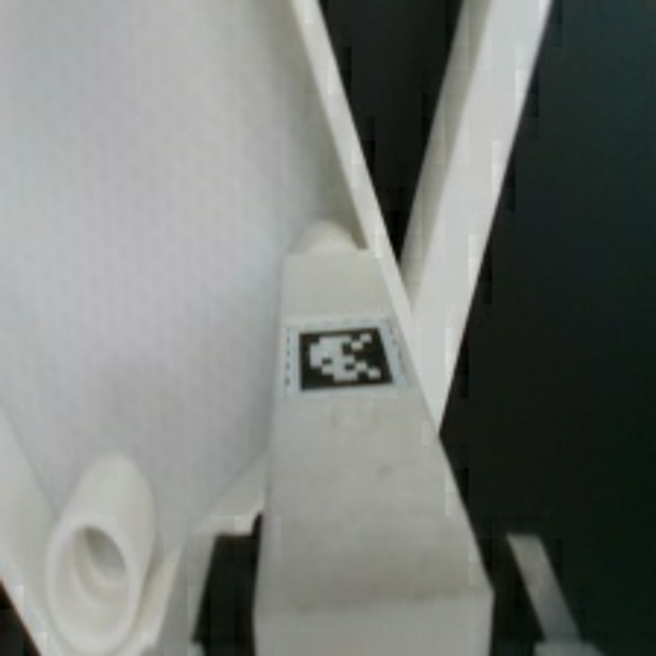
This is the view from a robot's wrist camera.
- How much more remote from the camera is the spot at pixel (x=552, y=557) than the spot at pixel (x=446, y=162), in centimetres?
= 5
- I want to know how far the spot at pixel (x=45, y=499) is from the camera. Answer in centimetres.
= 19
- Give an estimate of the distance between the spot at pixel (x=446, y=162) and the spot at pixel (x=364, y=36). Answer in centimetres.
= 5
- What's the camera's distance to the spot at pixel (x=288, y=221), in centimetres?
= 19
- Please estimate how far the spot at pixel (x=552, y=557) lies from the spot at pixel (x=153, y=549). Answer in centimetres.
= 19
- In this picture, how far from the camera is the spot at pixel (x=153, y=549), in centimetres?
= 20
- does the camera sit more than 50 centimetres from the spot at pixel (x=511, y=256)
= No.
